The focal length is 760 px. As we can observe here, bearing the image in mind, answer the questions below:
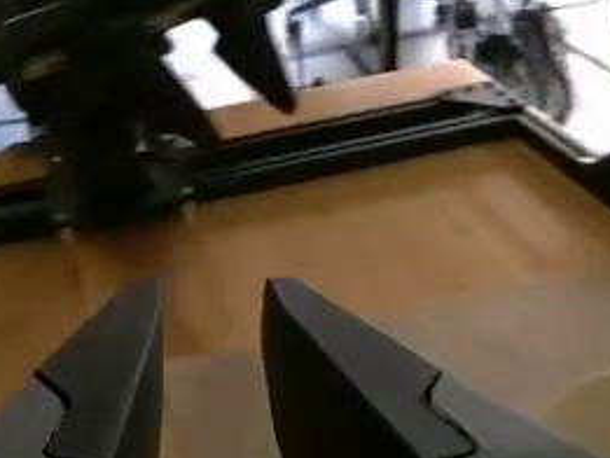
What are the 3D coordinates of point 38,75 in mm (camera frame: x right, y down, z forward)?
(-131, -75, 353)

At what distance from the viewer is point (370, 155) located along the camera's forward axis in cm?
70.9

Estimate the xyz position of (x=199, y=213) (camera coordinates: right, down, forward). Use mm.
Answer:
(-93, -13, 657)

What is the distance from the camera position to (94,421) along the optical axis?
2.51 inches

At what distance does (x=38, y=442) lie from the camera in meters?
0.06

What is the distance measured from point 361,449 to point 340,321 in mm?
21

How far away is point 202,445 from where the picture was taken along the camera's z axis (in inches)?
17.70

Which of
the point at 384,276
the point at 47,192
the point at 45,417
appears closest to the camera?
the point at 45,417

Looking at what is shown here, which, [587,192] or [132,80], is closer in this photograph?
[132,80]

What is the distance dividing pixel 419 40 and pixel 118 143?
2.33m

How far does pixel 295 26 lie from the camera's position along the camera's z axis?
316.0 cm

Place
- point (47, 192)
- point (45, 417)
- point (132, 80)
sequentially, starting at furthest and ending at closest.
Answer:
point (47, 192) → point (132, 80) → point (45, 417)

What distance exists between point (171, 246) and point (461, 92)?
13.27 inches

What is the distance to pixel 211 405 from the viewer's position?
1.553ft

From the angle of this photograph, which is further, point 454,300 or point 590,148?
point 590,148

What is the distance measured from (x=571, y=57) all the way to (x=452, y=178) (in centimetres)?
249.9

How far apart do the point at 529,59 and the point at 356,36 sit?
790mm

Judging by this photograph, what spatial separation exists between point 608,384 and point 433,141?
377 mm

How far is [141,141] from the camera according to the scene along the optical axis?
24.89 inches

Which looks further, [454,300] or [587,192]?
[587,192]

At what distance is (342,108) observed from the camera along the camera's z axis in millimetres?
773

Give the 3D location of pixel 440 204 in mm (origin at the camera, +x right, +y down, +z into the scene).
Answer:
(105, -21, 655)

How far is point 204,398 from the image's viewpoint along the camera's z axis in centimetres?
47.9
